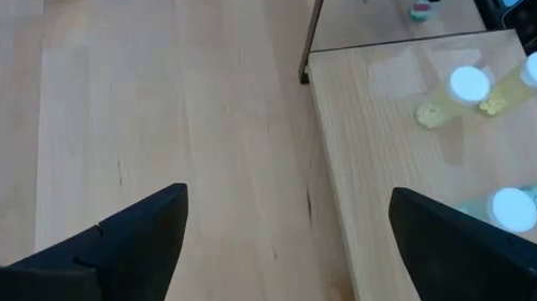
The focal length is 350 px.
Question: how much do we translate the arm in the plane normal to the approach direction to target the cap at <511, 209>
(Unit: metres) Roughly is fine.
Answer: right: 0.14 m; down: 0.05 m

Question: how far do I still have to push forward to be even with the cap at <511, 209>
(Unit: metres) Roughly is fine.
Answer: 0.08 m

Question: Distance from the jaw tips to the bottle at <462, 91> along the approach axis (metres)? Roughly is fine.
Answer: 0.13 m

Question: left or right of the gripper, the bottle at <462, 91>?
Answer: right

